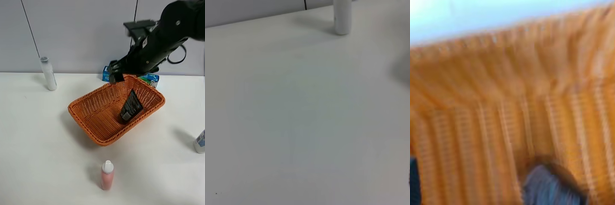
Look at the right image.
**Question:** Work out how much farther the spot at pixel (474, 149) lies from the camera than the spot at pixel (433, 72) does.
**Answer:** 5.6 cm

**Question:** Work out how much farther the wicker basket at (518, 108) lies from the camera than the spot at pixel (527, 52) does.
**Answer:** 6.2 cm

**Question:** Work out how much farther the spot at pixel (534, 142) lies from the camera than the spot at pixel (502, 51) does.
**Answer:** 6.5 cm

